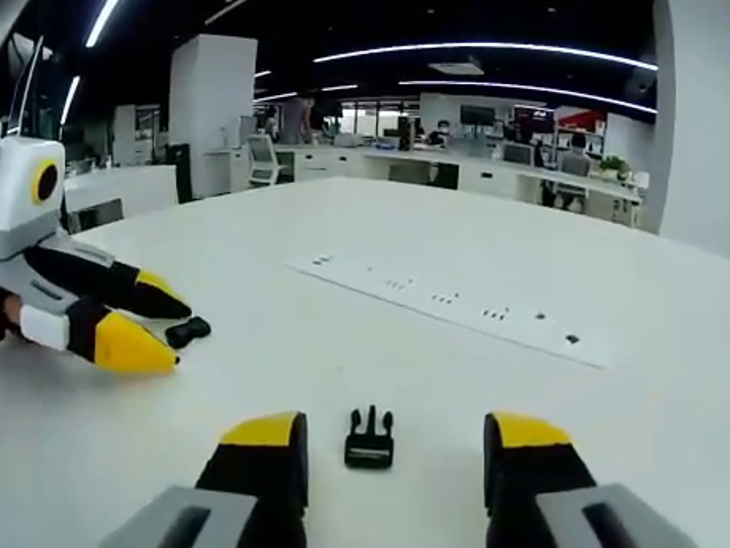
Query: farther from camera: the point at [535, 96] or the point at [484, 321]?
A) the point at [535, 96] B) the point at [484, 321]
Result: A) the point at [535, 96]
Query: farther from camera: the point at [276, 272] or the point at [505, 250]?
A) the point at [505, 250] B) the point at [276, 272]
Result: A) the point at [505, 250]
Query: farther from camera: the point at [476, 499] or the point at [192, 113]?
A) the point at [192, 113] B) the point at [476, 499]
Result: A) the point at [192, 113]
Query: What's the z-distance of the point at [653, 424] from the camera?
A) 11.2 centimetres B) 23.4 centimetres
Result: A) 11.2 centimetres
Query: Straight-line distance, the point at [476, 499] to the point at [484, 321]?
A) 13.7 centimetres B) 3.4 centimetres C) 5.4 centimetres D) 8.6 centimetres
Result: A) 13.7 centimetres
